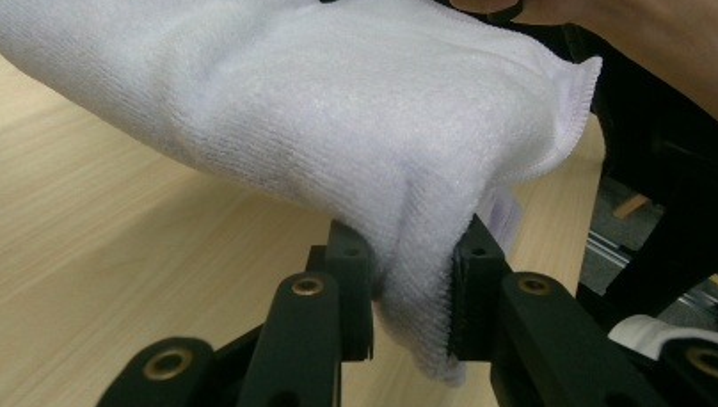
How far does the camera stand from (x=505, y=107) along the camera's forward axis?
3.66 inches

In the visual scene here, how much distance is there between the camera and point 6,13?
10.7cm

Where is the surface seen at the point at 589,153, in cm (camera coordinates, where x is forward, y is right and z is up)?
(39.2, 23.7, 5.1)

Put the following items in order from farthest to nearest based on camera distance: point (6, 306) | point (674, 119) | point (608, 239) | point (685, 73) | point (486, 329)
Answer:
point (608, 239), point (674, 119), point (685, 73), point (6, 306), point (486, 329)

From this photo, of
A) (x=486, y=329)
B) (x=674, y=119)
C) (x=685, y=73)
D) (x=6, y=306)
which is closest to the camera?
(x=486, y=329)

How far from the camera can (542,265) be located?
28.6 cm

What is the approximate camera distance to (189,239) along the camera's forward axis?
0.765 feet

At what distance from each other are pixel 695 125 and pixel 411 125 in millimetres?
412

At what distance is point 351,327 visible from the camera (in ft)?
0.258

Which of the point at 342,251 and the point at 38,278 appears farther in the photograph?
the point at 38,278

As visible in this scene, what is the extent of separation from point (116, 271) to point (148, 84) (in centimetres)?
15.5

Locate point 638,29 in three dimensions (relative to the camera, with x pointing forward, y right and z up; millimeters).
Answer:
(222, 164, 102)

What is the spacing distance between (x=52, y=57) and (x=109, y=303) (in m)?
0.141

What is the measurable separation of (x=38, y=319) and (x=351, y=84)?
0.661 ft

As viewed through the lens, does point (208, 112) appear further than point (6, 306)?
No

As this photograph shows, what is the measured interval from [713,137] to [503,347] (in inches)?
16.25

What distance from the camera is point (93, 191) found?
23.8 cm

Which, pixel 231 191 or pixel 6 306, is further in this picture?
pixel 231 191

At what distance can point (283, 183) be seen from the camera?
9.2 cm

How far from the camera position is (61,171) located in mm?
241

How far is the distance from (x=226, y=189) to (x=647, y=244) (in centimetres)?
46.6

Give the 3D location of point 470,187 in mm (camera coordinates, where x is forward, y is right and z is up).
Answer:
(85, 25, 4)

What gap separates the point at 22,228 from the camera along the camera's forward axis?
0.702 ft
